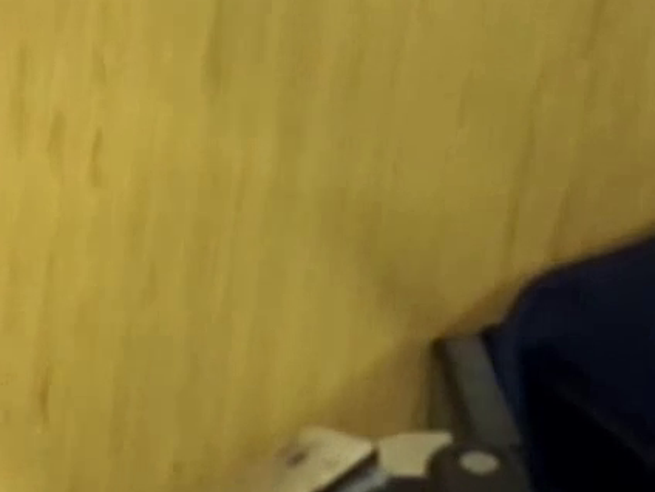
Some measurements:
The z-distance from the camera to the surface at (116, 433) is 19cm.
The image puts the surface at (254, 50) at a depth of 17cm.
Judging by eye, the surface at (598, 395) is 15cm from the camera.
